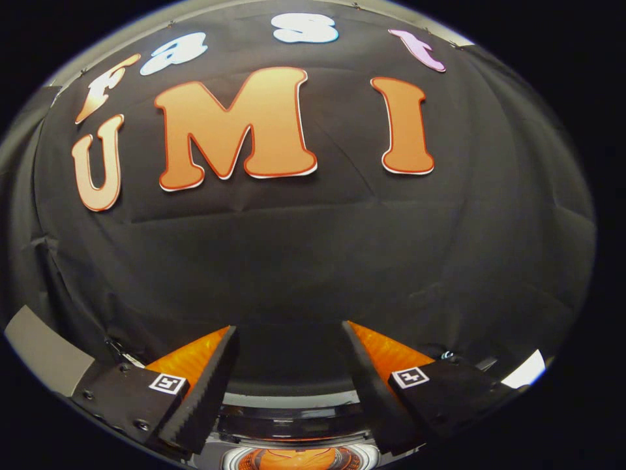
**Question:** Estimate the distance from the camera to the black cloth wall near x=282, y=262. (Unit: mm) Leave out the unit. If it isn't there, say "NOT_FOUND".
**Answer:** 491

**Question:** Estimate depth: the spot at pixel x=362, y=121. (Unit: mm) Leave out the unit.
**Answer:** 405

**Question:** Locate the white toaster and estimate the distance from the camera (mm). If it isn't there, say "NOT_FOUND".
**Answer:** NOT_FOUND

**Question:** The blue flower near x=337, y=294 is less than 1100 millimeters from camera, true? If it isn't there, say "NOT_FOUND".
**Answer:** NOT_FOUND

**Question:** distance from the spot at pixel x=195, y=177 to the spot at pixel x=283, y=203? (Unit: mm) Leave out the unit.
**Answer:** 211

